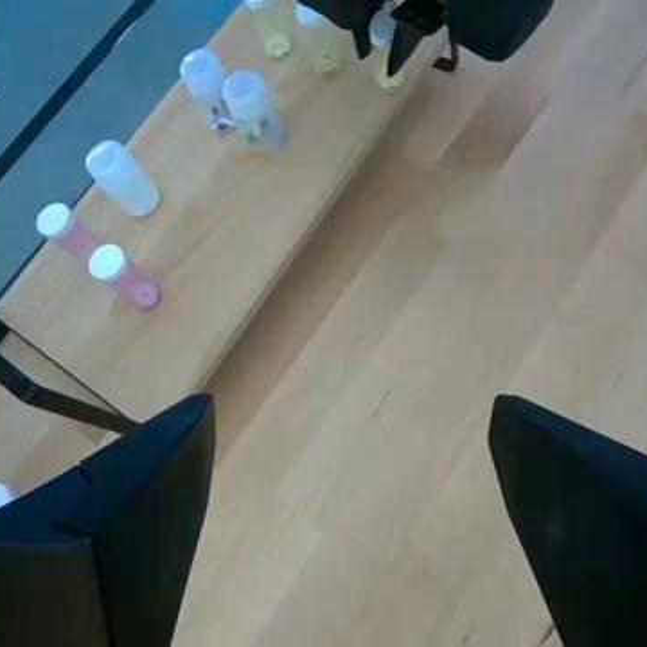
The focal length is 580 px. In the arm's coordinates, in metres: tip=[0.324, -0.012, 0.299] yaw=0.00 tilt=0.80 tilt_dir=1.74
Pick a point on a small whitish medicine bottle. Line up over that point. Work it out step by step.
Small whitish medicine bottle: at (119, 173)
Spot straight below the gripper: (396, 551)
Offset right in the picture ~ -0.183 m
Offset up in the picture ~ 0.261 m
Picture right, in the arm's axes = (cos(yaw), sin(yaw)) = (cos(0.00), sin(0.00)) = (1.000, 0.000)
Picture up, in the arm's axes = (-sin(yaw), cos(yaw)) = (0.000, 1.000)
Move = offset right * picture right + offset up * picture up = -0.183 * (1.000, 0.000) + 0.261 * (0.000, 1.000) = (-0.183, 0.261) m
New position = tip + move = (0.324, -0.012) + (-0.183, 0.261) = (0.141, 0.249) m
Distance to move = sqrt((-0.183)**2 + 0.261**2) = 0.319 m
Lined up already (within 0.02 m)? 0.319 >= 0.02, so no
